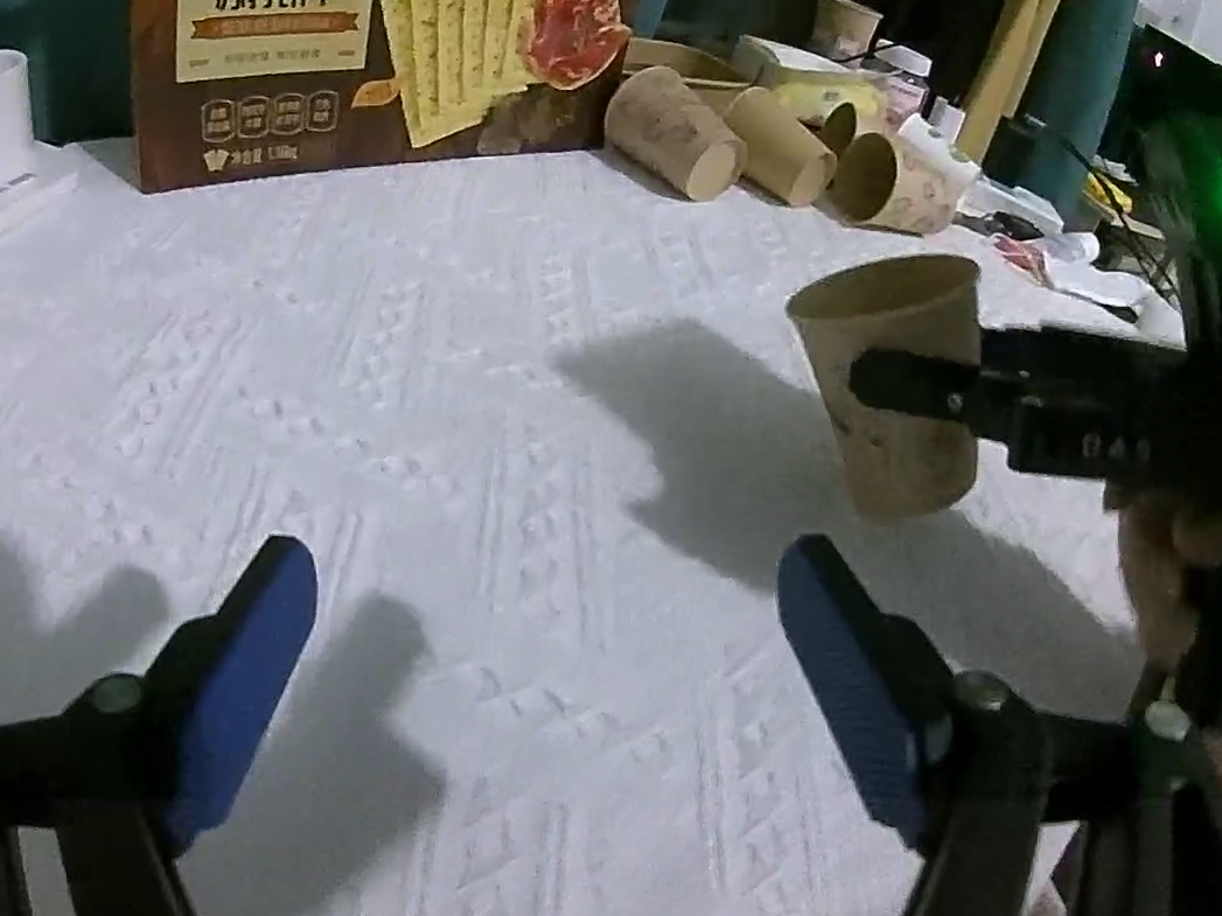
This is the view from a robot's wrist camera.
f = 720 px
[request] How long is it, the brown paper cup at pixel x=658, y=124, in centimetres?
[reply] I'd guess 10.3 centimeters.
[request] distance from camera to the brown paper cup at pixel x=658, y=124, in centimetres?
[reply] The depth is 46.4 centimeters.
